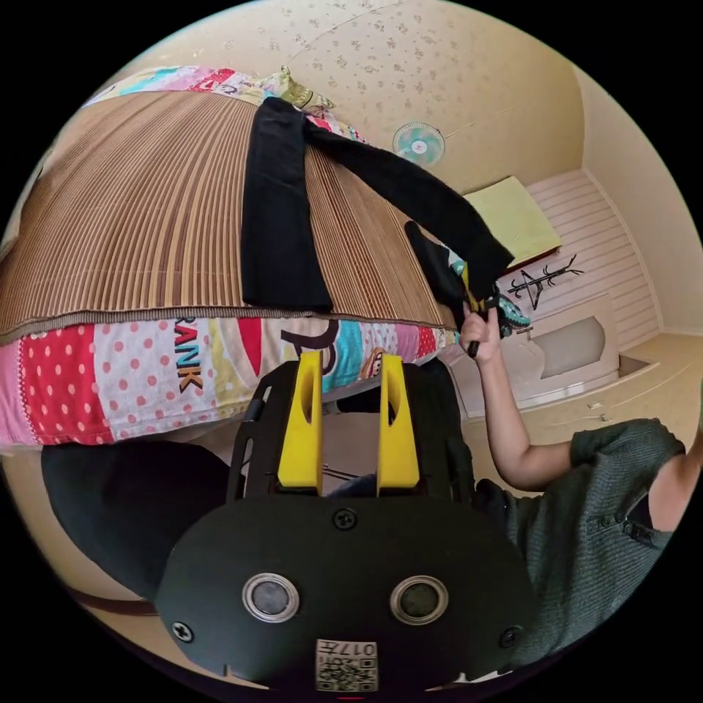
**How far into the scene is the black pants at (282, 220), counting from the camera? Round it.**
27 centimeters

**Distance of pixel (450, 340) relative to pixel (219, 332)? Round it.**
73 centimeters

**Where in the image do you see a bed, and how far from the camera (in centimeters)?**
(220, 351), 18 centimeters

